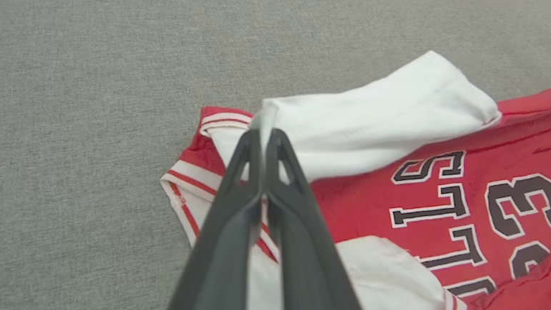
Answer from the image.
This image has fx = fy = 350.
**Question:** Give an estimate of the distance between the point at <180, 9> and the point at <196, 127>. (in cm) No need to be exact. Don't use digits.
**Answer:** eleven centimetres

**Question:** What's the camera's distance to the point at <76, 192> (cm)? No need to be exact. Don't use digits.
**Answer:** nineteen centimetres

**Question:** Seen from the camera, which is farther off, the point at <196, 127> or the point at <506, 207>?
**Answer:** the point at <506, 207>

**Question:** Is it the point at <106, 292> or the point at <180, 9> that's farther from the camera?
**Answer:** the point at <180, 9>

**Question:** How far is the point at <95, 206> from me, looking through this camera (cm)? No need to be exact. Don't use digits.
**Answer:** nineteen centimetres

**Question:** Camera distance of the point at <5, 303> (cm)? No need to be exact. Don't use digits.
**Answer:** sixteen centimetres

